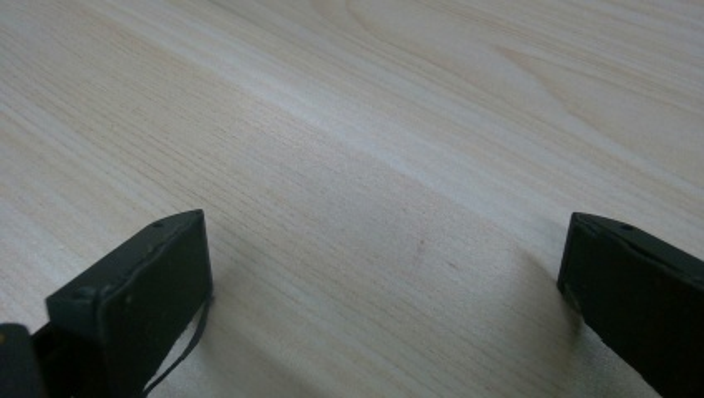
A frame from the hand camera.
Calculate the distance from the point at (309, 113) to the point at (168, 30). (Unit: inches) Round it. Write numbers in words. Three inches.
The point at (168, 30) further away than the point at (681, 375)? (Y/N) Y.
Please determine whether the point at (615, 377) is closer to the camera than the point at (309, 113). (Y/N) Y.
